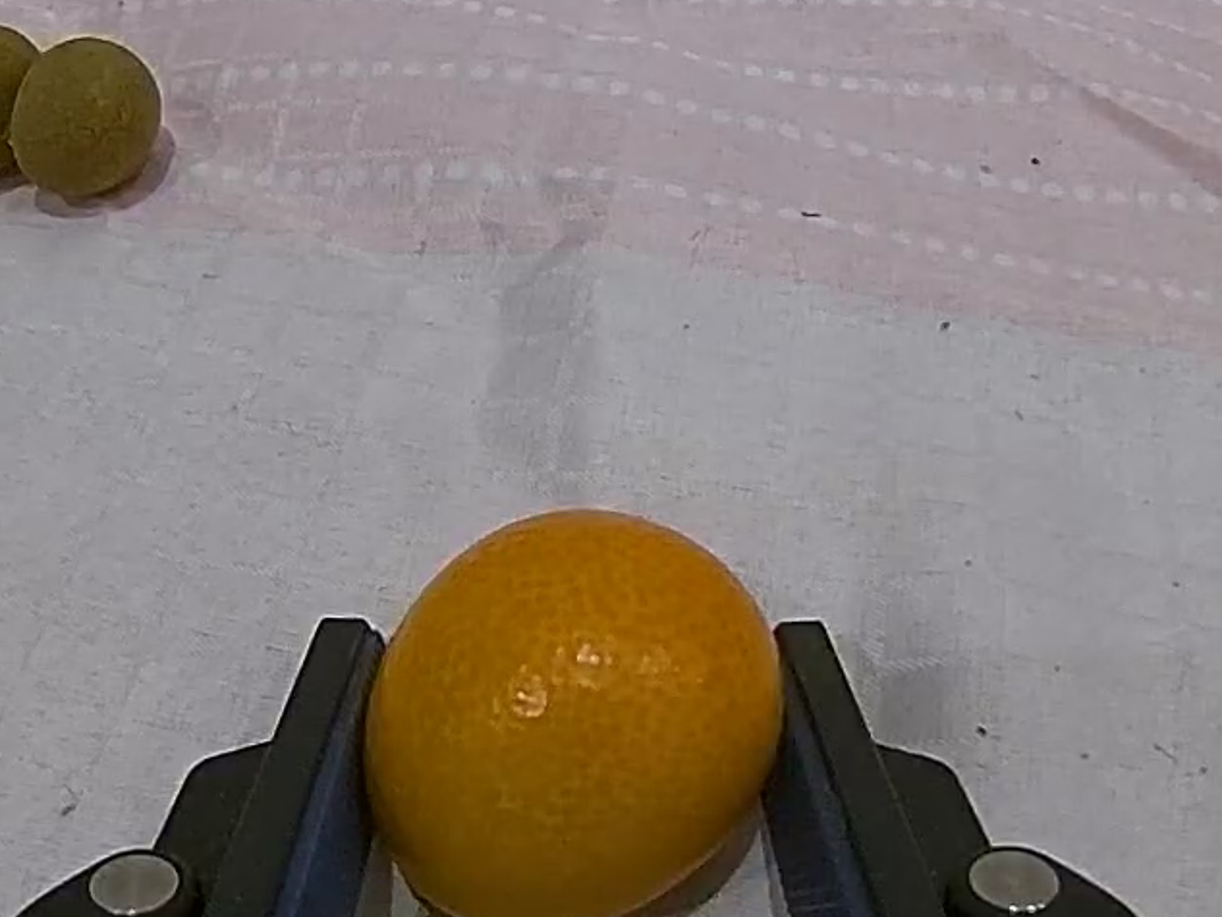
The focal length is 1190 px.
Edge to edge, how wide is the orange fruit seen at column 570, row 732?
3.9 cm
